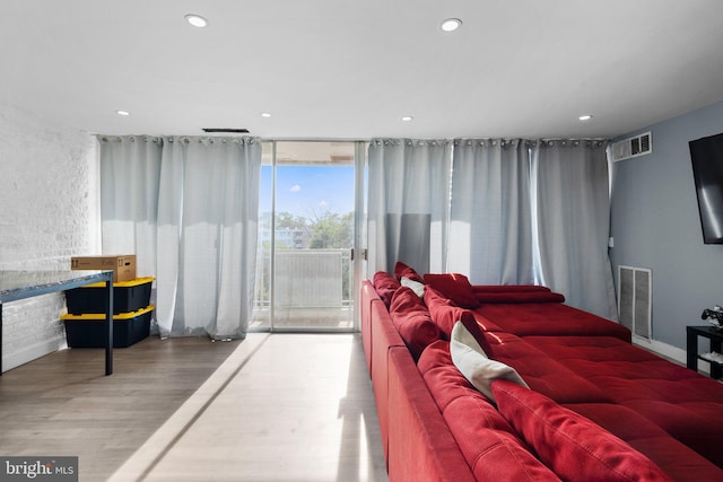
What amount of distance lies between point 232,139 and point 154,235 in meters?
1.48

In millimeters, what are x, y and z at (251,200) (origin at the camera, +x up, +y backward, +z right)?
(493, -3910, -1336)

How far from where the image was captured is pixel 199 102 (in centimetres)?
282

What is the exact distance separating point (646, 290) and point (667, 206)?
0.93 meters

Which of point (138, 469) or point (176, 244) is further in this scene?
point (176, 244)

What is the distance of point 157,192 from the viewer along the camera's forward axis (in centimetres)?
387

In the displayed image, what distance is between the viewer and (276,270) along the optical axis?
4074 mm

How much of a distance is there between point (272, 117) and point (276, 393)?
2512mm

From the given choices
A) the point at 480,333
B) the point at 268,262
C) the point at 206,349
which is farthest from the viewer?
the point at 268,262

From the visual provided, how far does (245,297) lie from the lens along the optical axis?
3.86 metres

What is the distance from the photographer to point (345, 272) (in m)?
4.23

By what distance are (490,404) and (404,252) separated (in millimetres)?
2981

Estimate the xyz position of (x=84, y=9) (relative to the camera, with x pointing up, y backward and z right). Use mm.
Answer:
(1200, -1670, -1437)

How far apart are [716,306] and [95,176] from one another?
21.0 feet

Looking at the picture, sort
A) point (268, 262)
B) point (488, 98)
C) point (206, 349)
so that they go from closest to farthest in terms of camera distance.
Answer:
point (488, 98) → point (206, 349) → point (268, 262)

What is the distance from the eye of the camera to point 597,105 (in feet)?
9.42

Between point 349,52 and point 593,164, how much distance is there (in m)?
3.47

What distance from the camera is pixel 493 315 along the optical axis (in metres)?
2.99

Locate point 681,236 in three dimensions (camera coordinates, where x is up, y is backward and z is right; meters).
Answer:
(0.04, -3.11, 3.09)

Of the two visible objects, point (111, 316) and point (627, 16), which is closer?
point (627, 16)

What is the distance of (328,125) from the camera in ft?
11.2

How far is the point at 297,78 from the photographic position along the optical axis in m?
2.39

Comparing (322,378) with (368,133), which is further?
(368,133)
